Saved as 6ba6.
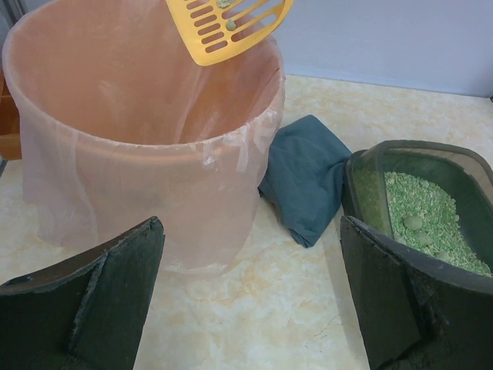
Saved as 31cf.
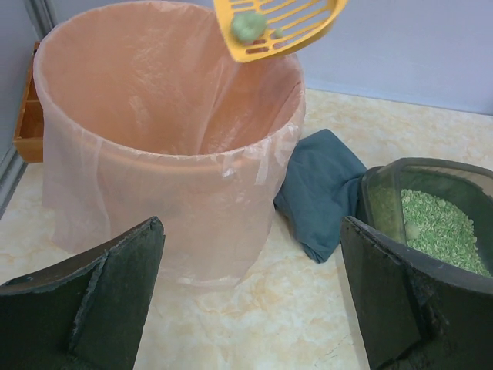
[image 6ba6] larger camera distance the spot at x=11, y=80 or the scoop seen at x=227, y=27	The scoop seen at x=227, y=27
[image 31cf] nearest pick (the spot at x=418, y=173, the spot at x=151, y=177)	The spot at x=151, y=177
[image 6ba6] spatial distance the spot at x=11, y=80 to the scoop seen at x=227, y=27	17 cm
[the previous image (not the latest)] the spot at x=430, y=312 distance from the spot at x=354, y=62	78 cm
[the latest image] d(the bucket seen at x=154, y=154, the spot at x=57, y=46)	16 cm
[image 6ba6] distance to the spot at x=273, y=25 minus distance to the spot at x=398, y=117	-46 cm
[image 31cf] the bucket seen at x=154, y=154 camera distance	21 cm
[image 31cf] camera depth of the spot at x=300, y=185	47 cm
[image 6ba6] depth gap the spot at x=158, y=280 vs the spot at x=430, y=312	32 cm
